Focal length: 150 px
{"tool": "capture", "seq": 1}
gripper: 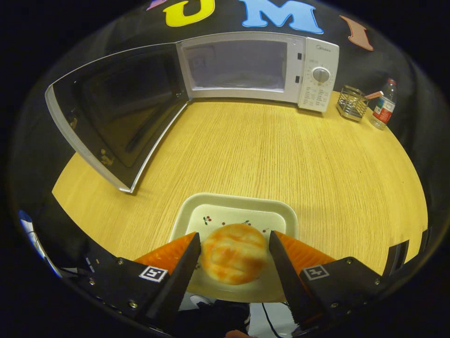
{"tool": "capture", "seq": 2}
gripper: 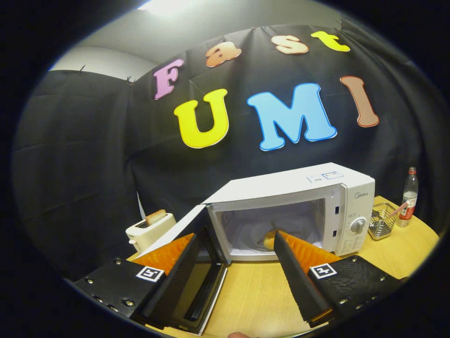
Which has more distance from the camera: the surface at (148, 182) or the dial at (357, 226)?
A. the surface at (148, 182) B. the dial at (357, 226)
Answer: A
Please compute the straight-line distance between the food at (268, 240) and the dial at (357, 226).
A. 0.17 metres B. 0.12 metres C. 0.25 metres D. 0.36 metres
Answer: C
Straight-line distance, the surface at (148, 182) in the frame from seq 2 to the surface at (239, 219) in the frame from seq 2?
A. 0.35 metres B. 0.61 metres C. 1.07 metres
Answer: B
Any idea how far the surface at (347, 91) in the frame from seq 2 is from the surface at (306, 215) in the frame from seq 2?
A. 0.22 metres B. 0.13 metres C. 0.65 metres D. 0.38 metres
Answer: C
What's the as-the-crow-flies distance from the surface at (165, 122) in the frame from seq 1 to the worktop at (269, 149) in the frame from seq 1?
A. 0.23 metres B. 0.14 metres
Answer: A
